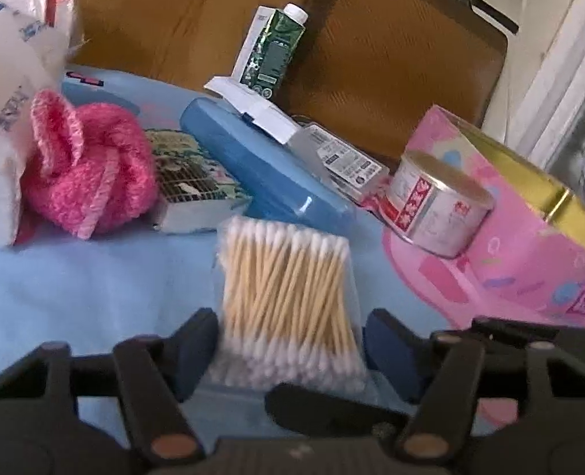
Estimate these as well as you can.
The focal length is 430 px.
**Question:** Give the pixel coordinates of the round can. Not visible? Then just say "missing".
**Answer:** (437, 203)

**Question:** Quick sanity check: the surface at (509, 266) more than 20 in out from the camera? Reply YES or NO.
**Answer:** NO.

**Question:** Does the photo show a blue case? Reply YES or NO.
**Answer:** YES.

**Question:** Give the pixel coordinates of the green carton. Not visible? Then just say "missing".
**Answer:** (268, 50)

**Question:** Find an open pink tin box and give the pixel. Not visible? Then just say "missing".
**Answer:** (546, 260)

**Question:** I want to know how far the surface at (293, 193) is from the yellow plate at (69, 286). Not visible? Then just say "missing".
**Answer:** missing

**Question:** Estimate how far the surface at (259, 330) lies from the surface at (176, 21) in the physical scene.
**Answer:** 15.9 in.

